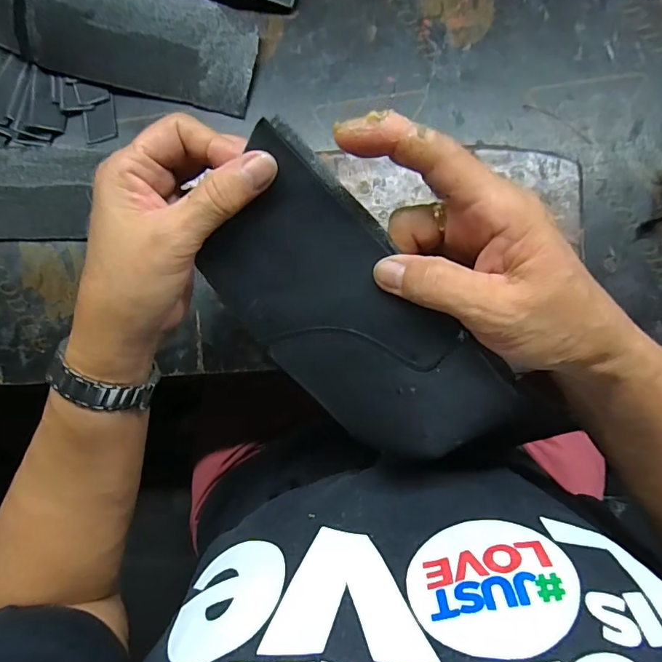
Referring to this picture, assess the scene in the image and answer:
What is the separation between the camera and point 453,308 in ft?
0.667

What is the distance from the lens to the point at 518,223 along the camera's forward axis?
7.76 inches

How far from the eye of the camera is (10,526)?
0.813 feet

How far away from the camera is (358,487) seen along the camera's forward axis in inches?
10.51

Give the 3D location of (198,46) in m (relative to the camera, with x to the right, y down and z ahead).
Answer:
(-0.104, -0.218, 0.352)

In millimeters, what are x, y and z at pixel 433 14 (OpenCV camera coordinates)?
(79, -252, 380)

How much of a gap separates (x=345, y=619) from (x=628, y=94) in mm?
423

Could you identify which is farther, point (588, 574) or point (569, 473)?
point (569, 473)

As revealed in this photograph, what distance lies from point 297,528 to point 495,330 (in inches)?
5.58

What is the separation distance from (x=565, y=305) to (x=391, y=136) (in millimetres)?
101

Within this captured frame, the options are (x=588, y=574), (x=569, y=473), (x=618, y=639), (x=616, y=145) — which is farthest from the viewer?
(x=569, y=473)

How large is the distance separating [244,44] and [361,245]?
23.6cm

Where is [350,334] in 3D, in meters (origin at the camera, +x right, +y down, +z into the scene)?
(0.009, 0.002, 0.237)

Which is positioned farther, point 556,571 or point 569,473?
point 569,473

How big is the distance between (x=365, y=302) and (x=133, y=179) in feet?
0.417

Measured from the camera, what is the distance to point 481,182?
7.73 inches

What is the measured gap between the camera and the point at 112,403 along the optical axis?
23.6 centimetres

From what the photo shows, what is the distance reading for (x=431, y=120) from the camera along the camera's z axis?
0.368m

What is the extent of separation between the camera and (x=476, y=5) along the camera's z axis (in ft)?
1.255

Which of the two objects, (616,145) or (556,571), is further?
(616,145)

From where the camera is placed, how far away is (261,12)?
374 millimetres

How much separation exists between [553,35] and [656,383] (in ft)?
0.999

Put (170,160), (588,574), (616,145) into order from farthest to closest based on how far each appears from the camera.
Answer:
(616,145) → (170,160) → (588,574)
